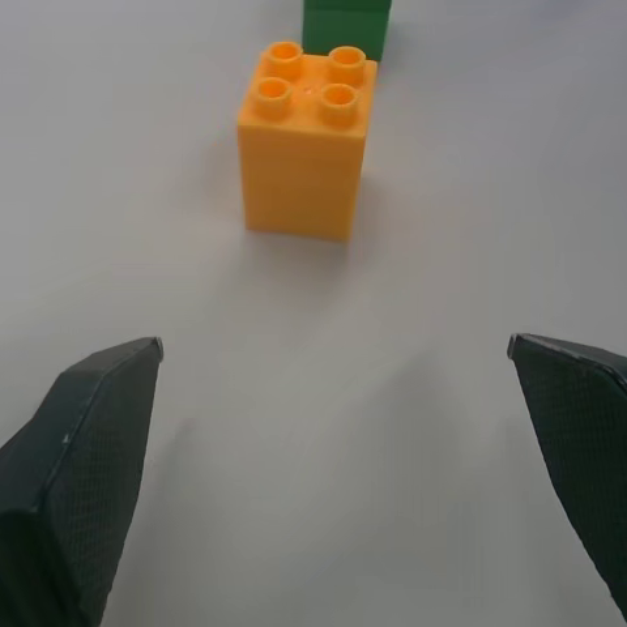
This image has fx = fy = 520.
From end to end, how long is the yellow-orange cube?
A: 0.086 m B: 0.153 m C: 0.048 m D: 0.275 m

C: 0.048 m

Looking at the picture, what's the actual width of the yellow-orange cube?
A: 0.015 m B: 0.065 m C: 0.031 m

C: 0.031 m

